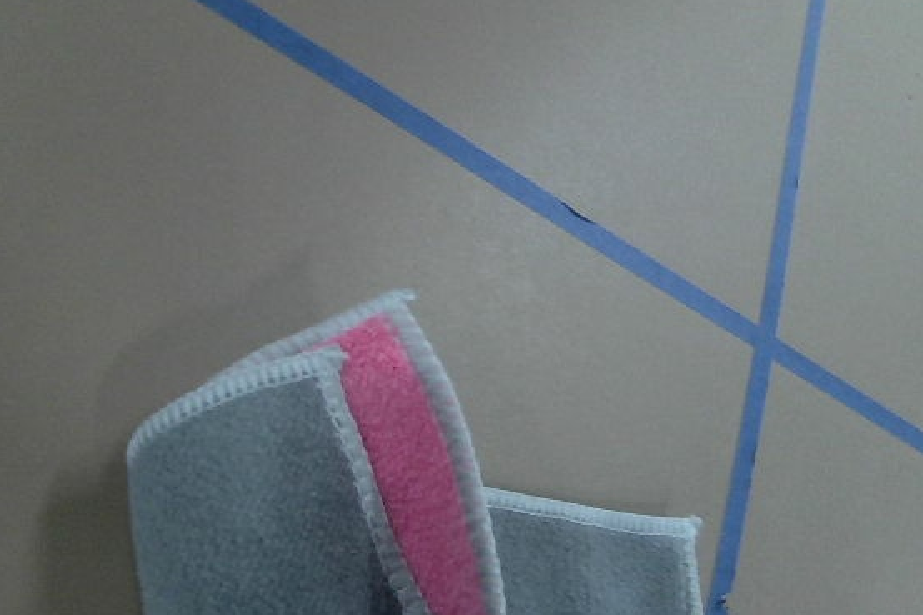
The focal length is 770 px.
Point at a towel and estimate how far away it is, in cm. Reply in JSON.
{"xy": [330, 559], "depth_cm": 18.9}
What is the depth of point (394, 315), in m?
0.194
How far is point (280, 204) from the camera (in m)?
0.226
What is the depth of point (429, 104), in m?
0.257
